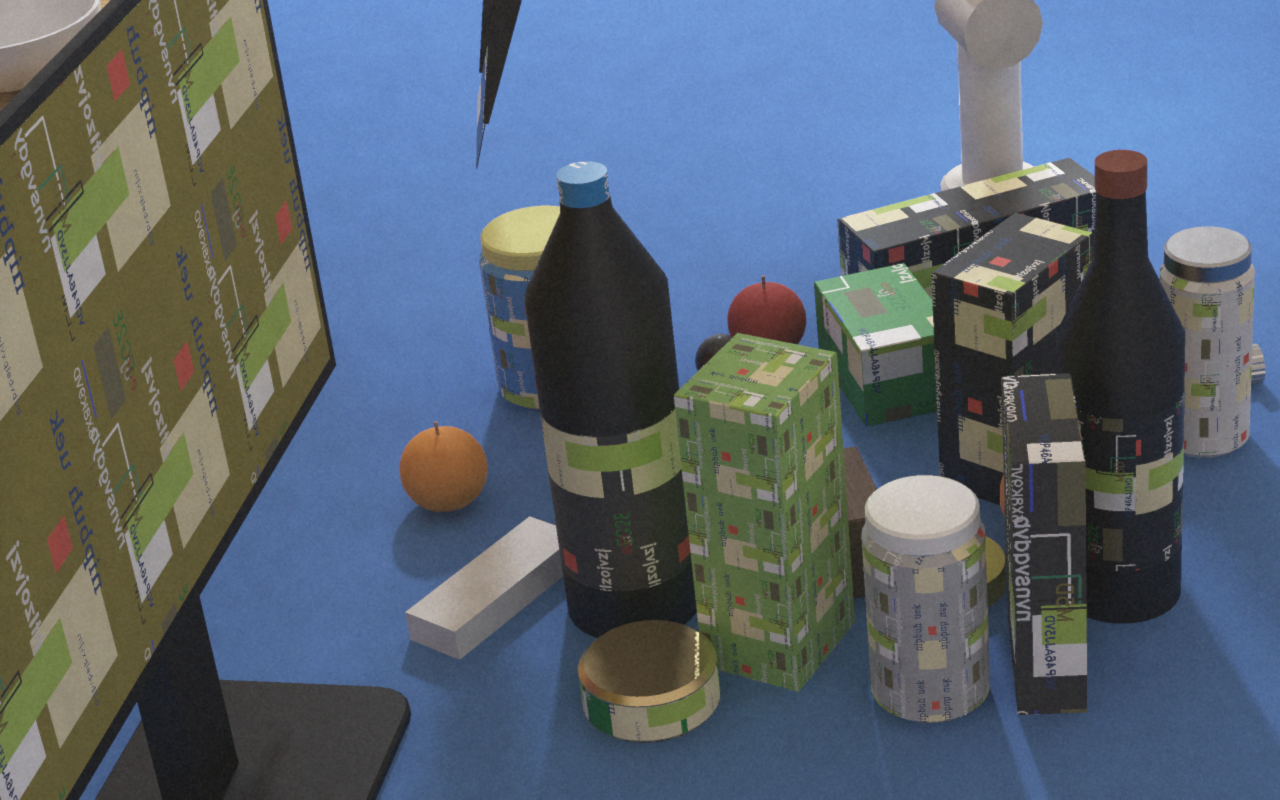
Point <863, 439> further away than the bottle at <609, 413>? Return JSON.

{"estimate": true}

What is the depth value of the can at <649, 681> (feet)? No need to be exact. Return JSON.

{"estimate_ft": 5}

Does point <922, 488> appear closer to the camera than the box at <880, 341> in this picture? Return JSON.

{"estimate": true}

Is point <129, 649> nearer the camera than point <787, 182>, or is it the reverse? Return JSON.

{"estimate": "point <129, 649>"}

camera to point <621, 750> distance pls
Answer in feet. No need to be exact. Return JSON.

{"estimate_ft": 5}

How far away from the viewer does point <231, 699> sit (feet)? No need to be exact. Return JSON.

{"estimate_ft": 5}

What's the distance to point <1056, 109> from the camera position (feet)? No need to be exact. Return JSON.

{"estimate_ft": 7}

